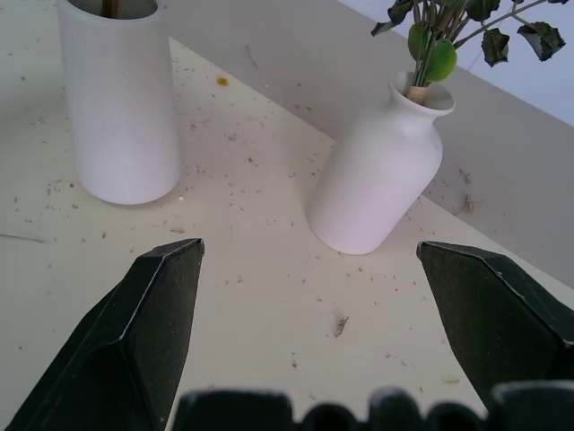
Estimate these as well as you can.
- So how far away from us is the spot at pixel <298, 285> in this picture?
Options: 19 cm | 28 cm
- 28 cm
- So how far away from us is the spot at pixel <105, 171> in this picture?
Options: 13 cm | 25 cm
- 25 cm
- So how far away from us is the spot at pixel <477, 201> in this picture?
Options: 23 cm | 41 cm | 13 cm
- 41 cm
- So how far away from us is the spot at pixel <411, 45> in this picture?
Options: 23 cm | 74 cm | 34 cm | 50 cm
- 23 cm
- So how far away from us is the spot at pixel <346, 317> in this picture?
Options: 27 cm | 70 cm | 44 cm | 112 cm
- 27 cm
